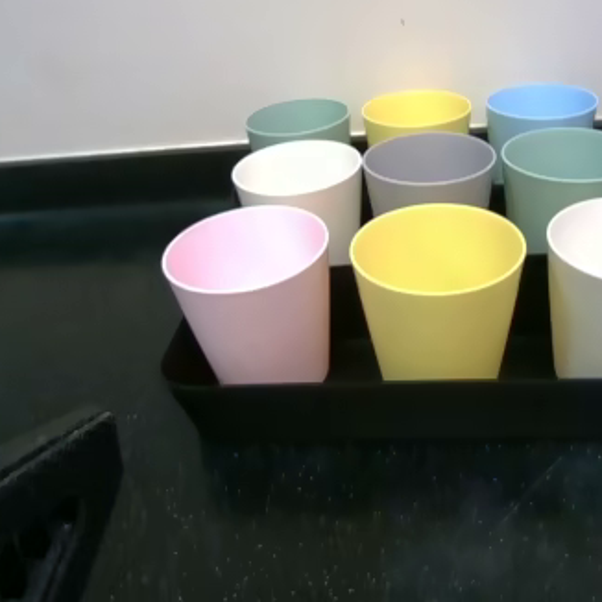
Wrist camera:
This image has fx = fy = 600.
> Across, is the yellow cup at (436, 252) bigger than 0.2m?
No
